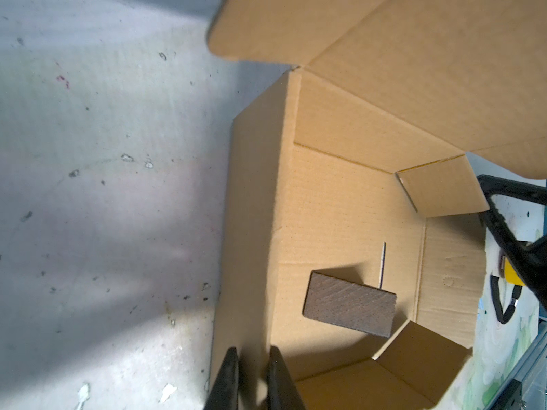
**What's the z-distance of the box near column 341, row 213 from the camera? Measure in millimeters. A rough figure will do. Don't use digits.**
one hundred sixty-nine millimetres

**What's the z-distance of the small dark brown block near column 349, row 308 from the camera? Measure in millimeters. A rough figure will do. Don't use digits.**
one hundred fifty-eight millimetres

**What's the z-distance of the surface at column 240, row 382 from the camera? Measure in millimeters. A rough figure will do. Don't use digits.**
seventy-nine millimetres

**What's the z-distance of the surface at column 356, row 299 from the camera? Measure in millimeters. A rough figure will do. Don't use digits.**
one hundred sixty-one millimetres

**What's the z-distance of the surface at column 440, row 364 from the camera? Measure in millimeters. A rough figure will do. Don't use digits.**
one hundred seventy-five millimetres

